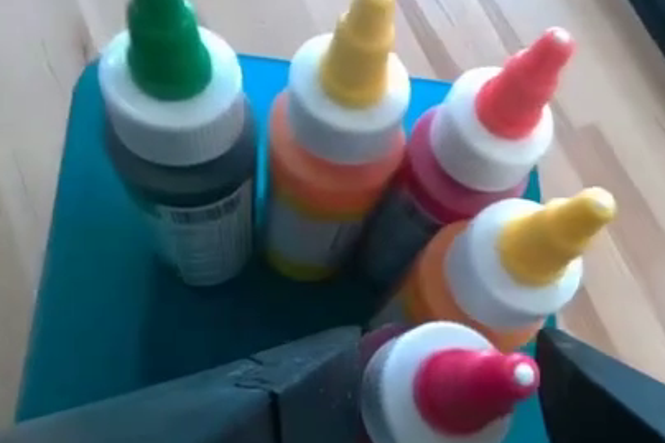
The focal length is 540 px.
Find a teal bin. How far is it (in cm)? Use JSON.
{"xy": [181, 320], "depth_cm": 18.4}
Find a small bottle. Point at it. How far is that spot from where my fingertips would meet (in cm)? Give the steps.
Where the fingertips would meet: pixel (457, 349), depth ≈ 10.9 cm
Small bottle: pixel (338, 111), depth ≈ 11.6 cm
Forward = object depth - fingertip depth = 11.6 - 10.9 = 0.7 cm
Right of the fingertips ≈ -2.5 cm
Down from the fingertips ≈ -5.1 cm
Total distance = √(forward² + right² + down²) = √(0.7² + (-2.5)² + (-5.1)²) = 5.7 cm
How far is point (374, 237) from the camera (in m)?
0.174
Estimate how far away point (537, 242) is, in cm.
10.6
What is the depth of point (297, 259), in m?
0.179
